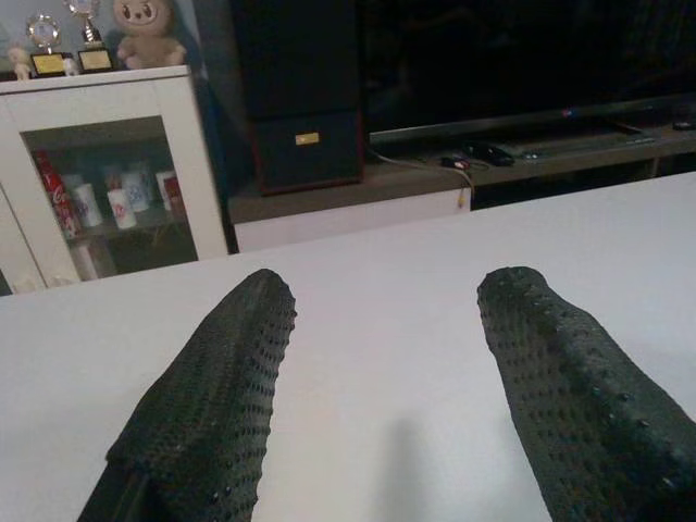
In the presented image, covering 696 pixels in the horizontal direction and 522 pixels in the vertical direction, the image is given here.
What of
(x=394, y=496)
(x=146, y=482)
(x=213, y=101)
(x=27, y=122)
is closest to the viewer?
(x=146, y=482)

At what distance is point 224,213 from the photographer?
3.182ft

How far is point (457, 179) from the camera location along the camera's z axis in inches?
40.47

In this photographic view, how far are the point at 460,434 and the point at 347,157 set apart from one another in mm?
815

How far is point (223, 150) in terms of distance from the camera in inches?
45.15

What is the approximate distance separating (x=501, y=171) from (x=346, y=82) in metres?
0.418

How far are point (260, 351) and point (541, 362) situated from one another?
0.048 meters

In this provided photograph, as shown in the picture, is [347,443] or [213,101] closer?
[347,443]

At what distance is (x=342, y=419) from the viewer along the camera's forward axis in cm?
24.9

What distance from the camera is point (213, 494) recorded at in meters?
0.061

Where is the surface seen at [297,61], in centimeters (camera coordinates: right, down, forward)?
(-10.9, -39.5, 87.2)

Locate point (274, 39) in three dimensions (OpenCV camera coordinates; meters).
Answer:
(-0.151, -0.427, 0.849)

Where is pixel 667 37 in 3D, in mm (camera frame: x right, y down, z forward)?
(843, -604, 1191)

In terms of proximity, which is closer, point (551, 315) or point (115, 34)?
point (551, 315)

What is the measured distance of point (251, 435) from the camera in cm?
7.3

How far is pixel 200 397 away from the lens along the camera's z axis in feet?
0.208

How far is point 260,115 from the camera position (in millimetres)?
907

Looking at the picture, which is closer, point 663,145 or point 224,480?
point 224,480

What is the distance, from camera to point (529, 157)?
1.092 meters

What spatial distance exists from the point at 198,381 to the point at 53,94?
0.937m

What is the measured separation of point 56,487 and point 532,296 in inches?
10.05

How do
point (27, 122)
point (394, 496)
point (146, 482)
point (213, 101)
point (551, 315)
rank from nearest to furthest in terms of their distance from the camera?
point (146, 482) → point (551, 315) → point (394, 496) → point (27, 122) → point (213, 101)
